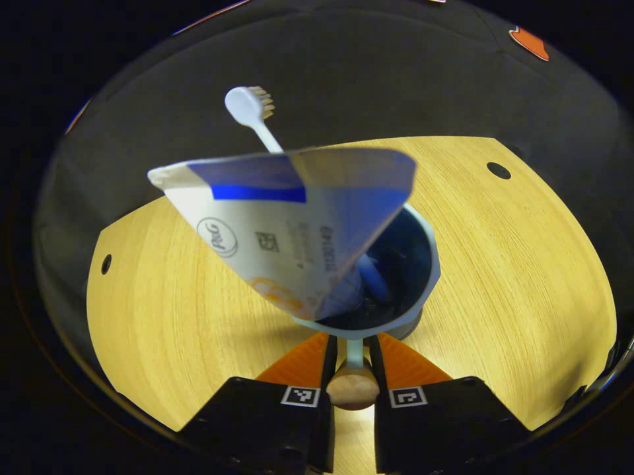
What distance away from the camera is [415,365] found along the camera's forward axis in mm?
73

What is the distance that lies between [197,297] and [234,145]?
26.2cm

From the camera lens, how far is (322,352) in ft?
0.310

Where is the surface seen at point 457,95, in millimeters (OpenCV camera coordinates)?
(211, -267, 207)

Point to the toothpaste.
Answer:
[285,227]

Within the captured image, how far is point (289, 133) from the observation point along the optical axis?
0.271 metres

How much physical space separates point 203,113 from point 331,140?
7.80 inches

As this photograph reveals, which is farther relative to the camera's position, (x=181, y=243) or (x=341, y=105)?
(x=181, y=243)

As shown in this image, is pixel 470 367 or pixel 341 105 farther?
pixel 341 105

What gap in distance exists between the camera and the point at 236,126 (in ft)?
0.779

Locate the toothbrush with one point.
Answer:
[250, 105]

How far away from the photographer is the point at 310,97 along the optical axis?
0.215 metres

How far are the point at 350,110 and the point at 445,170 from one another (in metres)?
0.175

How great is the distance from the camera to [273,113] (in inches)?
9.13

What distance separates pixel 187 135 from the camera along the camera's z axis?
0.733 ft

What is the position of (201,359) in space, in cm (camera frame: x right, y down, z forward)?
(-17.2, 19.0, 21.8)

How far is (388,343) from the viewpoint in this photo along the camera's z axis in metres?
0.097

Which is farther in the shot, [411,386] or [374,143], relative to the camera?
[374,143]
